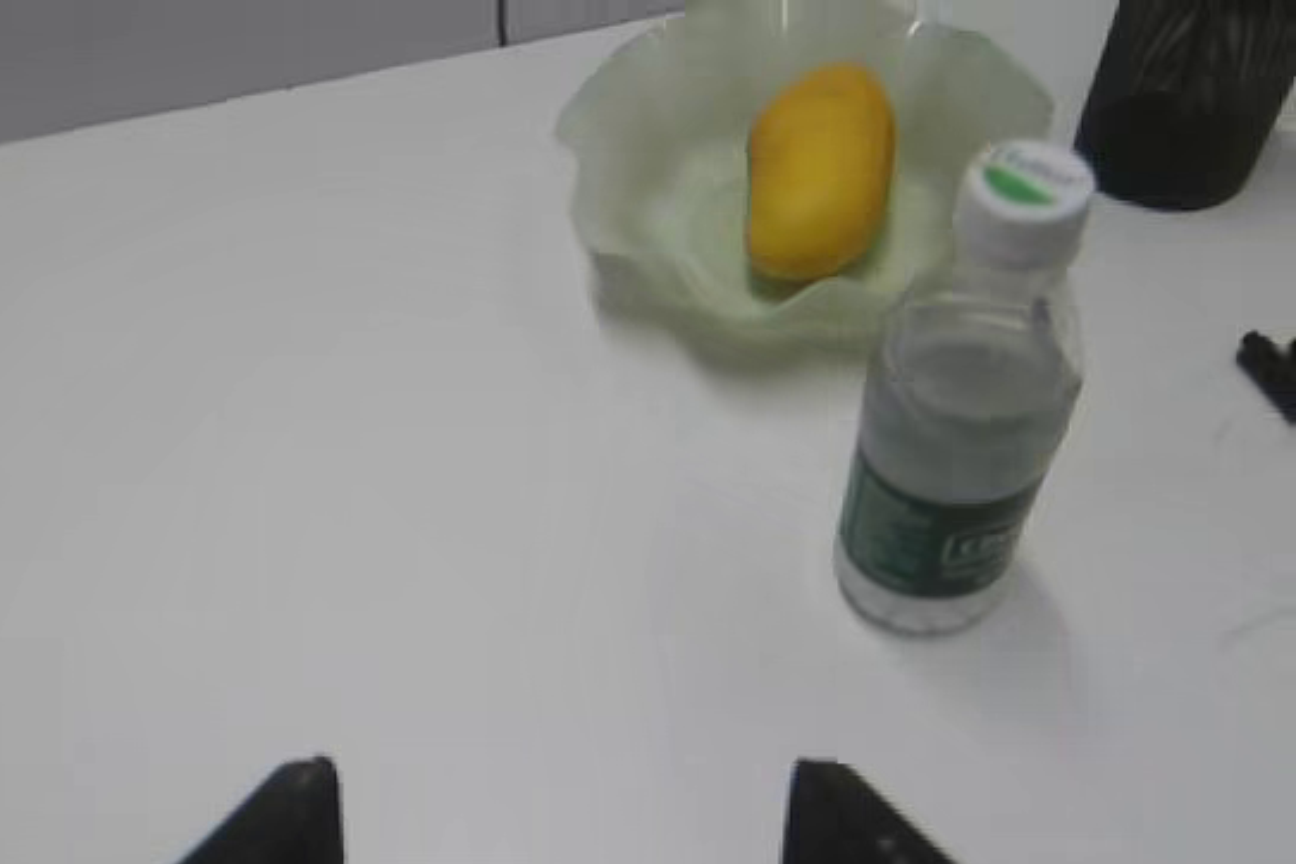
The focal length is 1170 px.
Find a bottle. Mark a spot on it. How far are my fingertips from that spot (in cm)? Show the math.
Where the fingertips would meet: at (554, 839), depth ≈ 12.0 cm
Bottle: at (970, 395), depth ≈ 32.5 cm
Ahead = object depth − fingertip depth = 32.5 − 12.0 = 20.5 cm
Right of the fingertips ≈ 11.9 cm
Down from the fingertips ≈ -6.9 cm
Distance = √(ahead² + right² + down²) = √(20.5² + 11.9² + (-6.9)²) = 24.7 cm
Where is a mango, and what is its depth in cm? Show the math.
Location: (822, 144)
Edges: (749, 169), (890, 173)
Size in the image = √((890 − 749)² + (173 − 169)²) = 141 px
True size ≈ 5.9 cm
Depth = focal length × true size ÷ size in the image = 1170 × 5.9 ÷ 141 = 49.0 cm
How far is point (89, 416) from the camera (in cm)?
51.3
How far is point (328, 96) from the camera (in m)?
0.645
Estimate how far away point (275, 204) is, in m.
0.592
